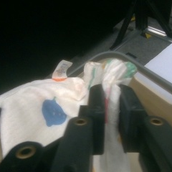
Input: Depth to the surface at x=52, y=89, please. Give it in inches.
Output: 6.4 inches
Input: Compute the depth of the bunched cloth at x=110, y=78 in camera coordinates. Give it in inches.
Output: 3.9 inches
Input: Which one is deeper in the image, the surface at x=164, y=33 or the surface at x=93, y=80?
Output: The surface at x=164, y=33
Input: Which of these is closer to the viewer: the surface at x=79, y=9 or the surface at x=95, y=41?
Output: The surface at x=79, y=9
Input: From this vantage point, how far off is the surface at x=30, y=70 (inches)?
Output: 42.0 inches
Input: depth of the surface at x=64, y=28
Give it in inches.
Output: 42.2 inches
